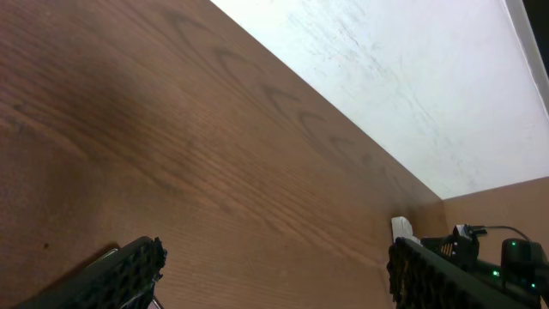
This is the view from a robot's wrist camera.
1. Which one is closer to the lens, the spot at (385, 211) or the spot at (262, 259), in this image?
[A] the spot at (262, 259) [B] the spot at (385, 211)
[A] the spot at (262, 259)
2. Depth-wise, the spot at (533, 48) or the spot at (111, 66): which comes first?
[A] the spot at (111, 66) [B] the spot at (533, 48)
[A] the spot at (111, 66)
3. the depth at the spot at (441, 57)?
[A] 547 millimeters [B] 335 millimeters [C] 125 millimeters [D] 205 millimeters
[A] 547 millimeters
